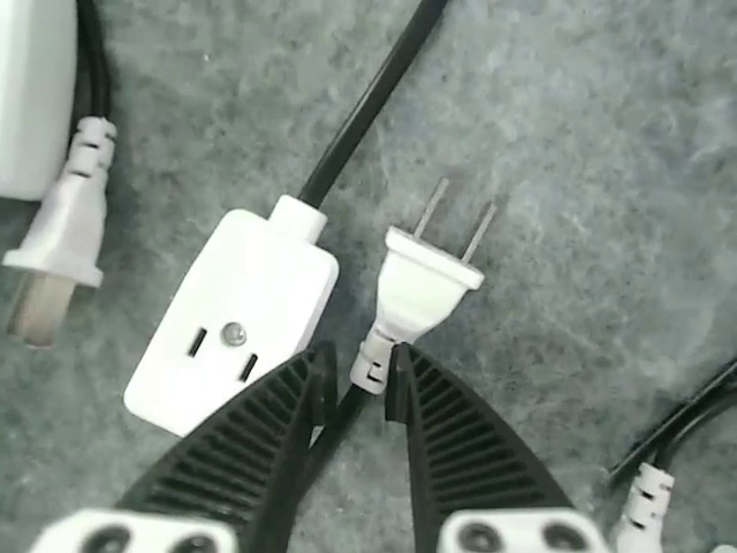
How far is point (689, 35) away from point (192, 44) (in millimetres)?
118

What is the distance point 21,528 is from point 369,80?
0.142 metres

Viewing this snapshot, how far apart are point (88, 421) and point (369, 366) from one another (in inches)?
2.81

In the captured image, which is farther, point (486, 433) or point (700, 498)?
point (700, 498)

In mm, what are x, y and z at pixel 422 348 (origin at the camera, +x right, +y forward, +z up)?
(10, 128, -18)

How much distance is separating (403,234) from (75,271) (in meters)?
0.071

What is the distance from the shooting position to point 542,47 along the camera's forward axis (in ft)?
0.405

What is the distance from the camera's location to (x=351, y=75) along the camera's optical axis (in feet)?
0.406

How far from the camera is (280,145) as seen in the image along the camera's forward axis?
0.125m

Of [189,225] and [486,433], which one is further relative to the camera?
[189,225]

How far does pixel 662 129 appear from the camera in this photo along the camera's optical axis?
0.409ft

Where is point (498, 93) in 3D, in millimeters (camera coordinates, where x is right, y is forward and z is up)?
(28, 124, 44)

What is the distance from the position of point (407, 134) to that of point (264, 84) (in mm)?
36

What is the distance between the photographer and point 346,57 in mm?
123

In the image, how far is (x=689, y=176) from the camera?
126mm

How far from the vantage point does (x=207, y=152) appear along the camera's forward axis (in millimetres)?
125

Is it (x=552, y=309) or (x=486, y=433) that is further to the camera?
(x=552, y=309)

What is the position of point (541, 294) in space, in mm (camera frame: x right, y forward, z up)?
(39, 127, -4)

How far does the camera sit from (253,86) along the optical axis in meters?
0.124

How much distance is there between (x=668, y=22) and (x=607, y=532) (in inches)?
4.93

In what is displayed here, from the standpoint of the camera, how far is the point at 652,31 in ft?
0.405
